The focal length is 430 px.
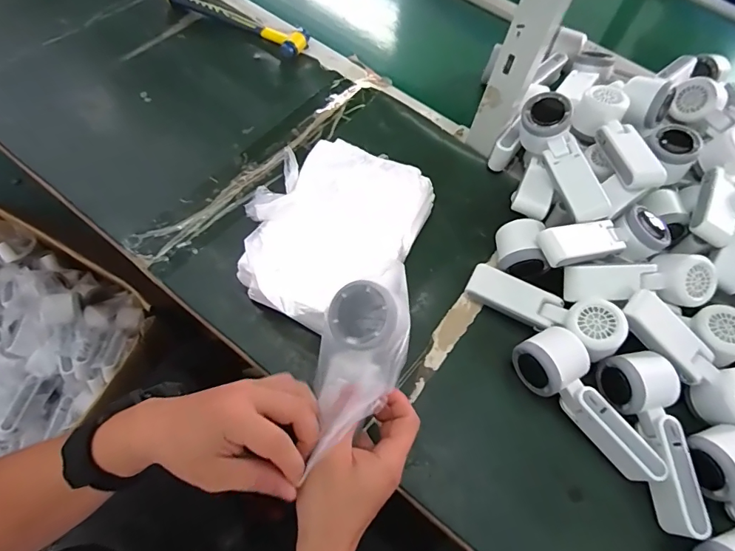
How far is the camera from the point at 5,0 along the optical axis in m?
0.692

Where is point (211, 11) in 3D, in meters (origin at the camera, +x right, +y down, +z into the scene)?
(-0.249, -0.422, 0.694)

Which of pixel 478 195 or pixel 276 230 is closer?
pixel 276 230

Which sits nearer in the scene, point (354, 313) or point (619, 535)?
point (354, 313)

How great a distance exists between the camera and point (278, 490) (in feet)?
1.013

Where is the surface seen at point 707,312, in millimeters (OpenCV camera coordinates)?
(372, 41, 475)

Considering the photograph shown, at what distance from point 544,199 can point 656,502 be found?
0.327 metres

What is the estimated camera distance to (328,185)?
1.585 feet

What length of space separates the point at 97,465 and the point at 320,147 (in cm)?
39.3

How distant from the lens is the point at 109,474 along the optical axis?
331 millimetres

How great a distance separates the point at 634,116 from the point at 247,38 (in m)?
0.577

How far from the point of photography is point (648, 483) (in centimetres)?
41.7

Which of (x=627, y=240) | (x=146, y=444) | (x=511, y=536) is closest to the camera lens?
(x=146, y=444)

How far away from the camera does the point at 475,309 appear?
50.3cm

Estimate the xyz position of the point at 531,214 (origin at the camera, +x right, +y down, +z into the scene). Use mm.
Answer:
(191, -71, 505)

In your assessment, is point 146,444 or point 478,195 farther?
point 478,195

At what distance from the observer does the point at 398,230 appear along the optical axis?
49.6 cm

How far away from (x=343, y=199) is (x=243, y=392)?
0.244 meters

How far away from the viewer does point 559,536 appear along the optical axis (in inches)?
16.00

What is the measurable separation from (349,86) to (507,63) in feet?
0.835

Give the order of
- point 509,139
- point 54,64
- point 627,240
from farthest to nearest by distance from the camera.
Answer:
point 54,64 → point 509,139 → point 627,240

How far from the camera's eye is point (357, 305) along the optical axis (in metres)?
0.356

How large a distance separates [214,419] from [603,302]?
39.3 centimetres
